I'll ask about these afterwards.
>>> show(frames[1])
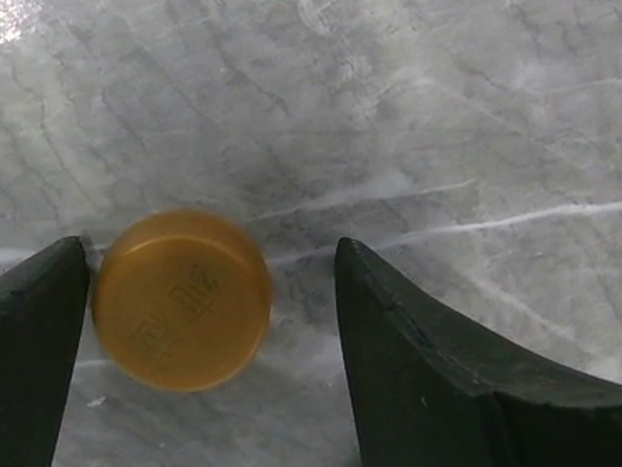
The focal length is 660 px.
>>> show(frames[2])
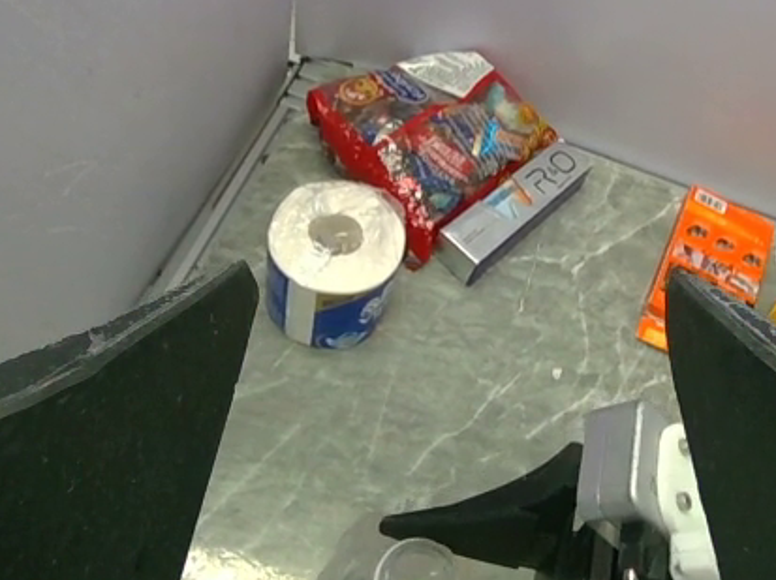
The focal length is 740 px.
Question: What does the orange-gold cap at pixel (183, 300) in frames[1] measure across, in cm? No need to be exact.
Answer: 4

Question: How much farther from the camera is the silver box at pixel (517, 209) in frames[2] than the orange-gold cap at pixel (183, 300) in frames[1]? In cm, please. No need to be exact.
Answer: 57

